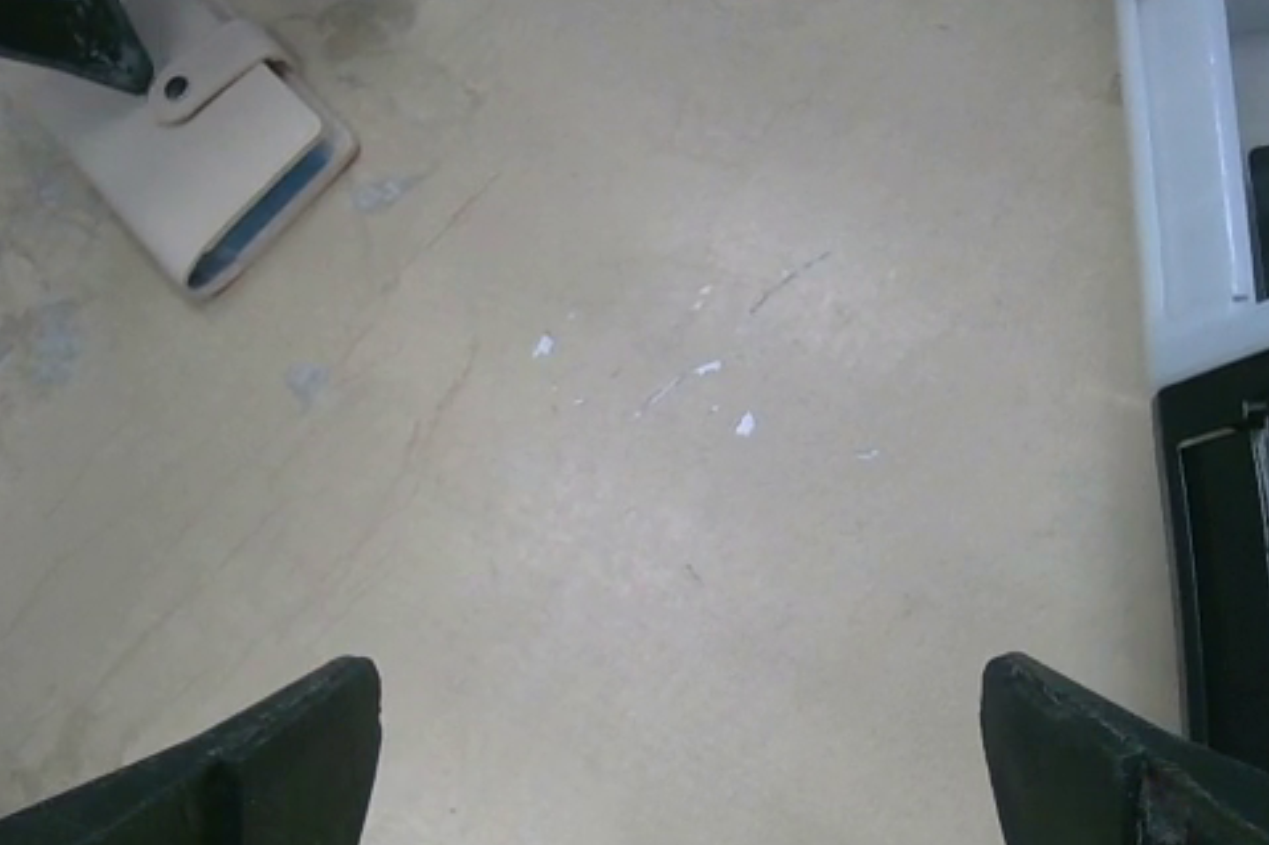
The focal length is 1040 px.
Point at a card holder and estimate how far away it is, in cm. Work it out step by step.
Pixel: (210, 162)
Opposite edges: (114, 207), (277, 44)
Size in the image = √((277 - 114)² + (207 - 44)²) = 231 px
Actual size ≈ 8.0 cm
Depth = focal length · actual size / size in the image = 1040 · 8.0 / 231 = 36.0 cm
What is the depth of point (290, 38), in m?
0.375
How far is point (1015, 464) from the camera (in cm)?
28.9
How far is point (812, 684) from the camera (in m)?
0.292
